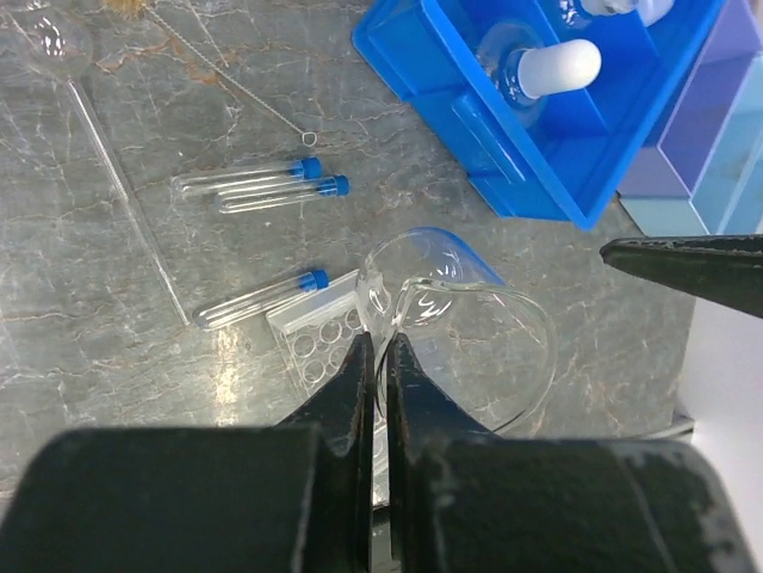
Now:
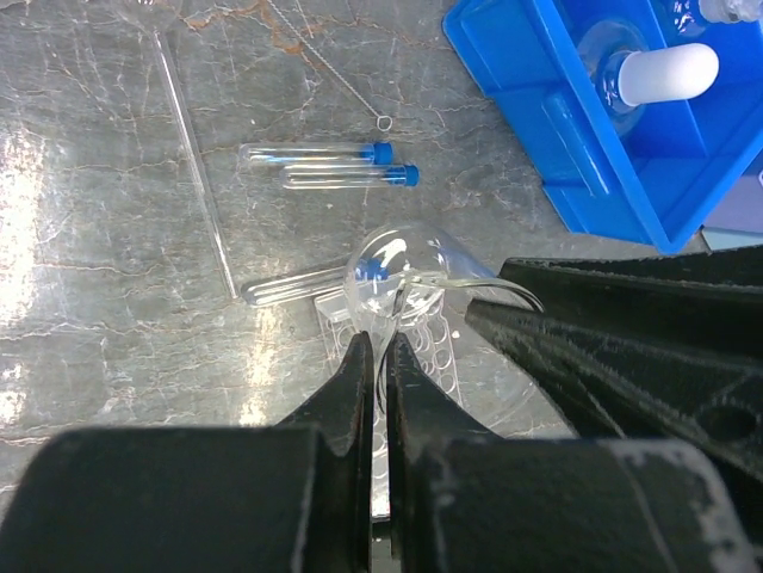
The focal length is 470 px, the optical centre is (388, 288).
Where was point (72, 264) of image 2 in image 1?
[17, 315]
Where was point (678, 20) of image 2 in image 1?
[566, 16]
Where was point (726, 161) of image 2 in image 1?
[625, 137]
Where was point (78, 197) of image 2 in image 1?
[13, 249]
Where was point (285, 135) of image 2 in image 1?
[214, 162]
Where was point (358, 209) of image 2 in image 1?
[295, 223]
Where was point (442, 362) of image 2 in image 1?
hidden
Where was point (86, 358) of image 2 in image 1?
[45, 405]
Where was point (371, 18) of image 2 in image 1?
[282, 41]
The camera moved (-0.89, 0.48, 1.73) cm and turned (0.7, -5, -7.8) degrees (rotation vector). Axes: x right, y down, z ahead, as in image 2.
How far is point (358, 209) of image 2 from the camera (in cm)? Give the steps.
In image 1: (295, 223)
Lens distortion: small
With the camera's turn undone = (295, 223) rotated by (-0.7, 5, 7.8) degrees = (346, 221)
Disparity in x = 346 − 358 = -12 px
Pixels from centre = 346 − 388 = -42 px
Depth = (focal length × move right − pixels from centre × move ahead) / disparity = (470 × (-0.89) − (-42) × 1.73) / (-12) = (-418.3 − (-72.66)) / (-12) = -345.64 / (-12) = 28.8 cm
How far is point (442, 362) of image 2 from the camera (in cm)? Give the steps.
In image 1: hidden, so can't triangulate
Depth by eye ≈ 34.1 cm
